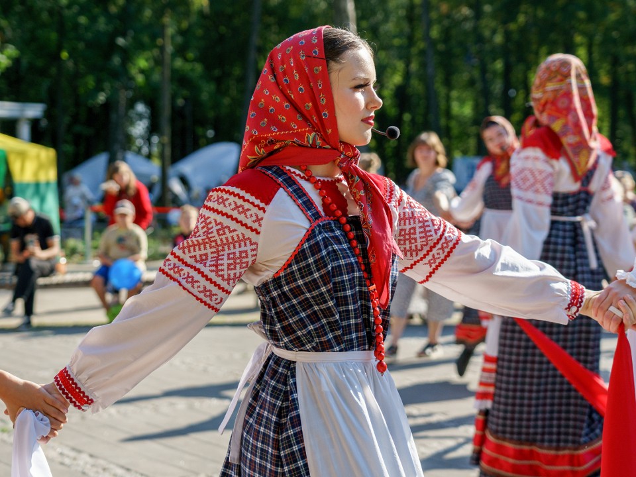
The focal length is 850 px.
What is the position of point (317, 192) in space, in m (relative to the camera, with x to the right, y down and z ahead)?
(0.00, -0.13, 2.43)

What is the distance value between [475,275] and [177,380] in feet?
15.2

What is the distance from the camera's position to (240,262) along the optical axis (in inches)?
90.8

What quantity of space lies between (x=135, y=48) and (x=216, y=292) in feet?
85.7

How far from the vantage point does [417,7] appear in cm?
3550

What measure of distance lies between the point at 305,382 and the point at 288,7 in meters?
34.0

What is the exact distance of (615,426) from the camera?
8.93 feet

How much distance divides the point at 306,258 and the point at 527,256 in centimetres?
221

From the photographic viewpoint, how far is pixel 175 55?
33562mm

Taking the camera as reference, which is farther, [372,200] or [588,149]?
[588,149]

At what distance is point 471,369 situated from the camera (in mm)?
7383

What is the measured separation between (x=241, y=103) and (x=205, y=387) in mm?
32219

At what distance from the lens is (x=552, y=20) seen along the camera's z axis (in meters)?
28.0

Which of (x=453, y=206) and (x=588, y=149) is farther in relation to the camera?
(x=453, y=206)

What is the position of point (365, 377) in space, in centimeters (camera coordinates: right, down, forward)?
(13, 39, 238)

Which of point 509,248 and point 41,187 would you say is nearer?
point 509,248

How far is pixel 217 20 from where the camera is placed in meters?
36.2

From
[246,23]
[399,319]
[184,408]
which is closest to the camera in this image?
[184,408]

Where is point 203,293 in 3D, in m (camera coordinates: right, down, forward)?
(-0.31, 0.15, 2.29)

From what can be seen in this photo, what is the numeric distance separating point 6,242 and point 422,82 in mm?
24420

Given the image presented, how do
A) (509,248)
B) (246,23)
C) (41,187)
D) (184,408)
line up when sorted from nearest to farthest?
(509,248) → (184,408) → (41,187) → (246,23)

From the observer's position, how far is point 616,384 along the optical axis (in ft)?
9.16

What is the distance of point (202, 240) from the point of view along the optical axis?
7.58 feet
